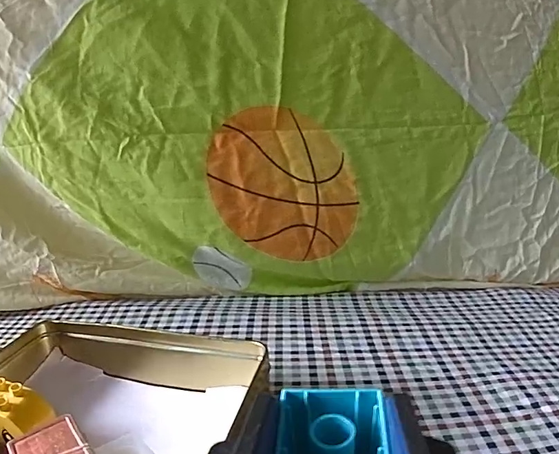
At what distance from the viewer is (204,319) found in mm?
416

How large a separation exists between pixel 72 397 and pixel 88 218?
21.4 cm

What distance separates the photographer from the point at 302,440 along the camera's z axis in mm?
117

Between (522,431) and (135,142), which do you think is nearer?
(522,431)

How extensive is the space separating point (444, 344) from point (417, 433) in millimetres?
301

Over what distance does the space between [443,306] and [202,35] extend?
1.270 ft

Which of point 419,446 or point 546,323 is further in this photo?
point 546,323

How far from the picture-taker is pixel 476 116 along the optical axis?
1.404 feet

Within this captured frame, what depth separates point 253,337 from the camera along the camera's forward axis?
38.0cm

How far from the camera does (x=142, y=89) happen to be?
38.9 centimetres

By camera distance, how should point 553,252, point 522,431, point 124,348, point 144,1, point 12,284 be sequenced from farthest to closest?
1. point 553,252
2. point 12,284
3. point 144,1
4. point 124,348
5. point 522,431

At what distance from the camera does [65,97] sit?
14.89 inches

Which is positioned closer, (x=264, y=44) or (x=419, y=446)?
(x=419, y=446)

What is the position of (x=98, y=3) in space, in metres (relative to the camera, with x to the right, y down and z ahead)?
(-0.188, -0.234, 0.360)

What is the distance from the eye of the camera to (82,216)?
1.399 feet

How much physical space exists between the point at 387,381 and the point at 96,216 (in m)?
0.337

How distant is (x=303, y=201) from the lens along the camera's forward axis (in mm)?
428

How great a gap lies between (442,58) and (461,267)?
0.248 m

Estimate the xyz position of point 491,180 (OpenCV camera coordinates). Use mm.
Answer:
(242, -61, 445)

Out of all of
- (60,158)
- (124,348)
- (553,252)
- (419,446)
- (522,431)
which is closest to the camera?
(419,446)

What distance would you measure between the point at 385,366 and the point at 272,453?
0.824 feet

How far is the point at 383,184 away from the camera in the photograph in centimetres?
43.4

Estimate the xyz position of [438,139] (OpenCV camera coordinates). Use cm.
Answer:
(16.9, -10.0, 43.0)
